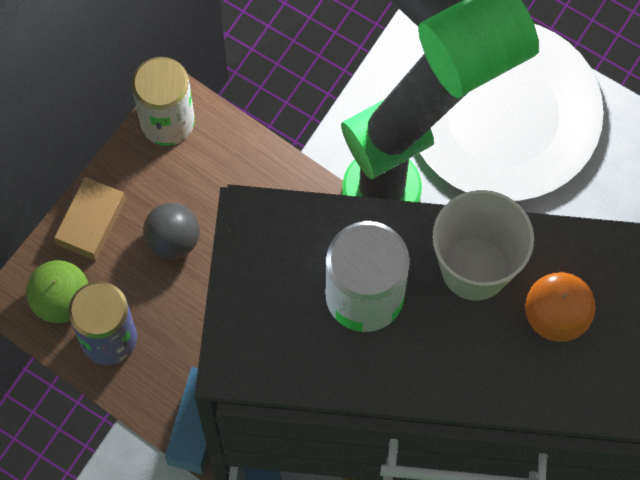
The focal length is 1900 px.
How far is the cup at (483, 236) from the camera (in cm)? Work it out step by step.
Actual size ≈ 9.6 cm
Opposite edges: (443, 277), (517, 203)
Size in pixels = √((517 - 443)² + (277 - 203)²) = 105 px
Depth = focal length · actual size / size in pixels = 1900 · 9.6 / 105 = 173.7 cm
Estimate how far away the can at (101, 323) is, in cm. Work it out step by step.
Actual size ≈ 6.4 cm
Opposite edges: (75, 332), (130, 314)
Size in pixels = √((130 - 75)² + (332 - 314)²) = 58 px
Depth = focal length · actual size / size in pixels = 1900 · 6.4 / 58 = 209.7 cm
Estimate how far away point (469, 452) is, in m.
1.82
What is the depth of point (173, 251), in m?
2.21
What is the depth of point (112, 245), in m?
2.26
